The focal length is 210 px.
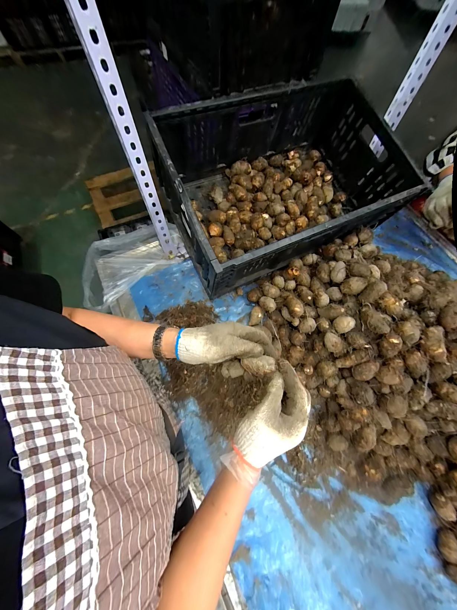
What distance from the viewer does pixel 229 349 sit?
1.007 ft

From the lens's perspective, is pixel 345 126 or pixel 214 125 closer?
pixel 214 125

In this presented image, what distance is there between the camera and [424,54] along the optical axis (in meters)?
0.482

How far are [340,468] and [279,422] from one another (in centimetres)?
35.2

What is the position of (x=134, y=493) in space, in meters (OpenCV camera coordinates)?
(-0.090, 0.180, 0.200)

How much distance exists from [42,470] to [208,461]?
0.402m

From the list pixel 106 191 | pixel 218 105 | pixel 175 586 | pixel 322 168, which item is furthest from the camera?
pixel 106 191

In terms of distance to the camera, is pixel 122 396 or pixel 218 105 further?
pixel 218 105

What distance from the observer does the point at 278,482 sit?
45.9 cm

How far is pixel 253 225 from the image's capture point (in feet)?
2.091

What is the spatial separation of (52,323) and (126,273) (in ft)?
1.410

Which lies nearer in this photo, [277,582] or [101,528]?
[101,528]

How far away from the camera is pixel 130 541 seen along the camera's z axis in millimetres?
175

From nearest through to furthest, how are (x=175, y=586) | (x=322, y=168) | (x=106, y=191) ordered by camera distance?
(x=175, y=586) < (x=322, y=168) < (x=106, y=191)

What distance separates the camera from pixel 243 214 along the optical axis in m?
0.658

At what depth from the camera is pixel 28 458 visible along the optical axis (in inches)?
5.56

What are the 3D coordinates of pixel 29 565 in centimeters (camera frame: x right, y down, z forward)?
(-11.6, 15.2, 12.2)

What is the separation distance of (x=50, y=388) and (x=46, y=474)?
6.1cm

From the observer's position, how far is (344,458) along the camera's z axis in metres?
0.483

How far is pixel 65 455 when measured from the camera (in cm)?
16.0

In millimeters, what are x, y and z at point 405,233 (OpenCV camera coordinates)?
(625, -254, 739)

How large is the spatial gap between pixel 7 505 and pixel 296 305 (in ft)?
1.655

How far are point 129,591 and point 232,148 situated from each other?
2.811 ft
